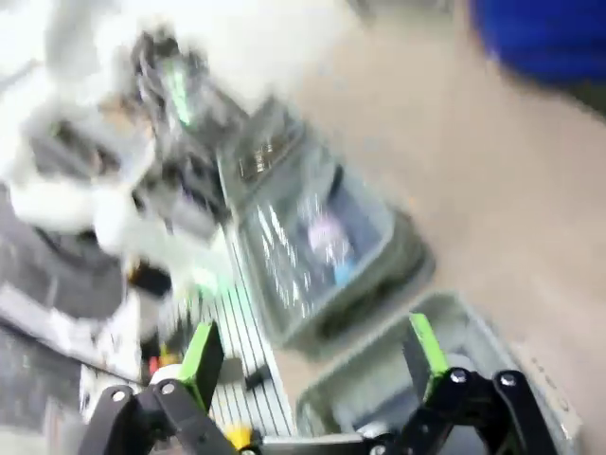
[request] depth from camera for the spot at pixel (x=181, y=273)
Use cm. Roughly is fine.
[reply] About 93 centimetres.
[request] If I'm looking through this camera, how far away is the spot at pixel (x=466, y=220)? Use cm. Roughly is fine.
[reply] About 42 centimetres from the camera.
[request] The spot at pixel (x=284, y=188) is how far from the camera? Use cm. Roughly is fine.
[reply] It's roughly 60 centimetres from the lens.
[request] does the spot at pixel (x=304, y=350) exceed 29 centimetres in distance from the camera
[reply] Yes.
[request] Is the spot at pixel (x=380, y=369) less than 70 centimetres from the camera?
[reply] Yes.
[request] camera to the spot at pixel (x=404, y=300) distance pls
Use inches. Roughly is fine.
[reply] Maybe 17 inches.
